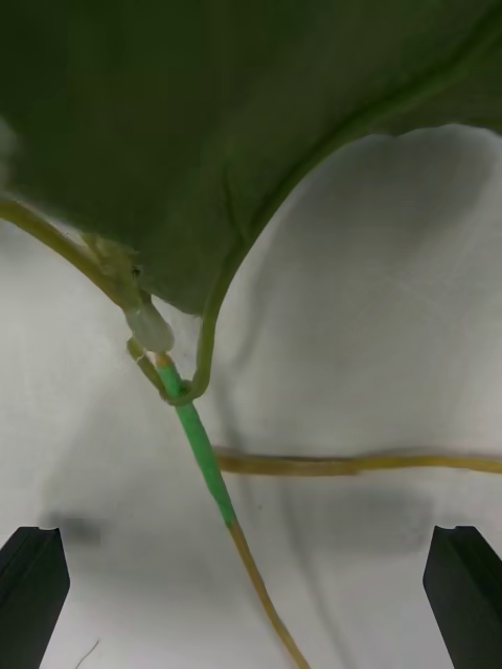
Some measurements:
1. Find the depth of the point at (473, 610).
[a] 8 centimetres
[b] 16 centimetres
[a]
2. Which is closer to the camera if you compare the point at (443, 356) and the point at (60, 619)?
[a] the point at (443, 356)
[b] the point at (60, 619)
[a]
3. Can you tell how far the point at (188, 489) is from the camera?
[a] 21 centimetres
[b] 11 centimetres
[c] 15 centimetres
[b]
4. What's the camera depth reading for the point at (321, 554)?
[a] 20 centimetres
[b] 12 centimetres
[b]
